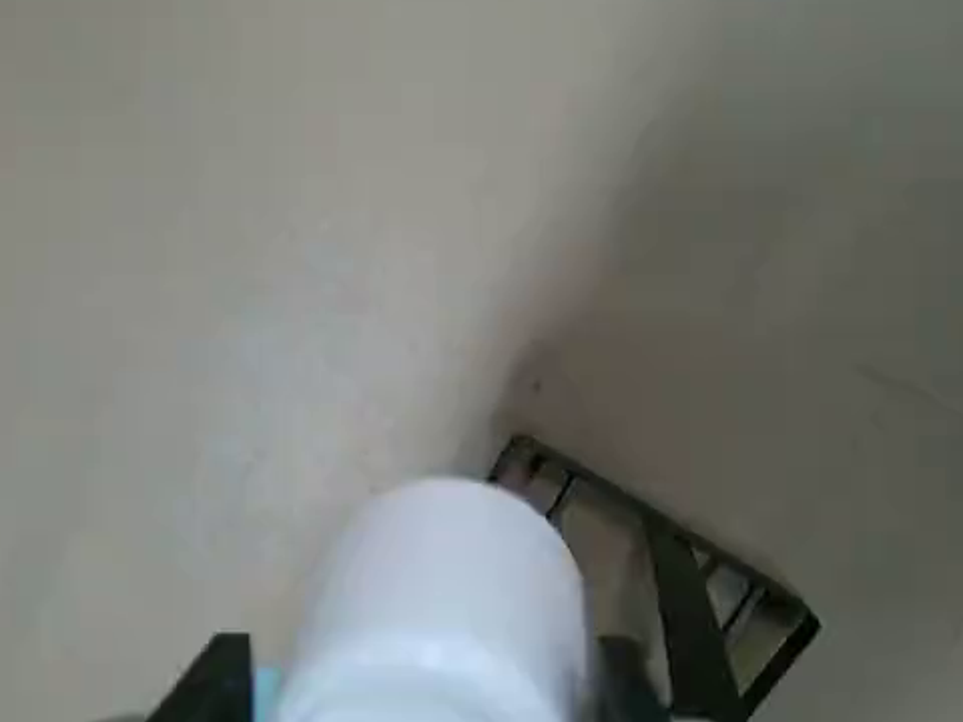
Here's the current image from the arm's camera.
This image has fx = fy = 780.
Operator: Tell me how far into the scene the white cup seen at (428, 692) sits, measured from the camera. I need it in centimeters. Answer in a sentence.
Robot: I'd say 12.3 centimeters.
